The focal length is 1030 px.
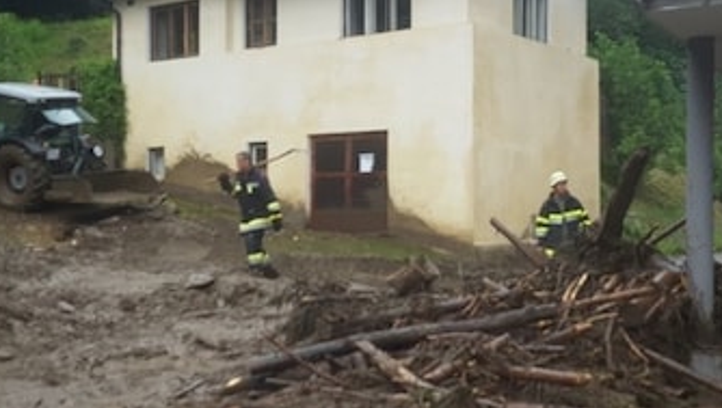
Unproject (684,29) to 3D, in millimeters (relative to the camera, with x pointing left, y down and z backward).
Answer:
(-2898, -1571, -9188)

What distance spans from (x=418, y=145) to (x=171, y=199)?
5.76 m

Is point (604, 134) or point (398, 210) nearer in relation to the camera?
point (398, 210)

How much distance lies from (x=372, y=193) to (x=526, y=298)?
11.3m

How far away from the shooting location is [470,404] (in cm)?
698

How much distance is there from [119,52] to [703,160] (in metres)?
18.0

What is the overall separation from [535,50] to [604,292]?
1291 cm

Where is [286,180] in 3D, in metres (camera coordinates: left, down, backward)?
(1.53, -0.49, -21.25)

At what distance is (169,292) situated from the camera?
1365 centimetres

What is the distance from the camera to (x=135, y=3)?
24.1 metres

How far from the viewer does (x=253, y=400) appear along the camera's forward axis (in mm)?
8012

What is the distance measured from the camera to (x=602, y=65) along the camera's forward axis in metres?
32.6

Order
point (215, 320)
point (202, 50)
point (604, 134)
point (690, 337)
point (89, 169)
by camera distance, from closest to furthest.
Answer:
point (690, 337) → point (215, 320) → point (89, 169) → point (202, 50) → point (604, 134)

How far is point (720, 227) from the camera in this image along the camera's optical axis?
2783cm

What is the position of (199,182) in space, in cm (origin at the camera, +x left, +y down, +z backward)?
(354, -48, -2275)

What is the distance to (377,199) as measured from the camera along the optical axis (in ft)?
65.8

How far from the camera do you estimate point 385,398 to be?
24.0 feet

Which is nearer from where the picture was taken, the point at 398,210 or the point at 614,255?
the point at 614,255

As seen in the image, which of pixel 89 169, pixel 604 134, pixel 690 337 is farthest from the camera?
pixel 604 134

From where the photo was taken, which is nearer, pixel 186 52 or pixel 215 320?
pixel 215 320

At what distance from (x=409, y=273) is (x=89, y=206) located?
994cm

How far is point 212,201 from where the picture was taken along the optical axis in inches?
875

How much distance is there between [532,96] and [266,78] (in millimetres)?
5511
